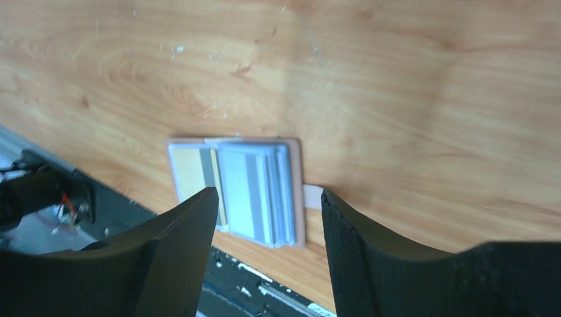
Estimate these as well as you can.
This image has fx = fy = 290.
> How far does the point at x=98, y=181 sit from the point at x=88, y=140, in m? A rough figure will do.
Best guess: 0.06 meters.
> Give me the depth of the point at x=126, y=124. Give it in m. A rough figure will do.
About 0.35 meters from the camera.
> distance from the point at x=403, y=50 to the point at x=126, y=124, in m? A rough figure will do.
0.32 meters or so.
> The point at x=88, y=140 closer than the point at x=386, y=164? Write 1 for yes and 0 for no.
0
